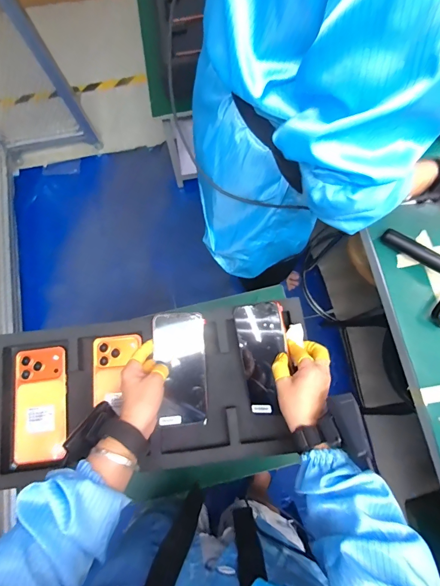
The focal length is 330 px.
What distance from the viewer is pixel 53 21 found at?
1.498m

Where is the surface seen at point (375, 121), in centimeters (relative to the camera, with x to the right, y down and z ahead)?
(13.0, -14.4, 27.5)

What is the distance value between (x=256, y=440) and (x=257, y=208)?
0.366 meters

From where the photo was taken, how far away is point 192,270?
4.488 ft

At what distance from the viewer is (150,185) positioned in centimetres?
137.8

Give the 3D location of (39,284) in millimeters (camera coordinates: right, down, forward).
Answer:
(-732, -36, 1341)

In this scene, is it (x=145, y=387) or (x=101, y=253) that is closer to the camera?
(x=145, y=387)

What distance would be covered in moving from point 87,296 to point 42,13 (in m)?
1.314

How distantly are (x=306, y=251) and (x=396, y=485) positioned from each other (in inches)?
35.91

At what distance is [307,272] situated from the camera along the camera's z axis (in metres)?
1.309

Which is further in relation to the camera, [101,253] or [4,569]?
[101,253]

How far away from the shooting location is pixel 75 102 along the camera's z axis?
4.214ft

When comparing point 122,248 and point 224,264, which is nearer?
point 224,264

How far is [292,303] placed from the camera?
1.722 ft

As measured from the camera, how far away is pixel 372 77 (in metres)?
0.258

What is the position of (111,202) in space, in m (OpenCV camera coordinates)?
(-0.466, -0.388, 1.411)

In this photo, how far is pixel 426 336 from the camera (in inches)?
23.34

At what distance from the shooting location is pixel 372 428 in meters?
1.284

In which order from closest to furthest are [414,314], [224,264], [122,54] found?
[414,314]
[224,264]
[122,54]

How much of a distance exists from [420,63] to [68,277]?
1366 millimetres

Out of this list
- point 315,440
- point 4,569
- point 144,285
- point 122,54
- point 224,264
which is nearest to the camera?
point 4,569

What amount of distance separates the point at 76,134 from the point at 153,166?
355 mm

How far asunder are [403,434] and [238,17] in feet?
4.413
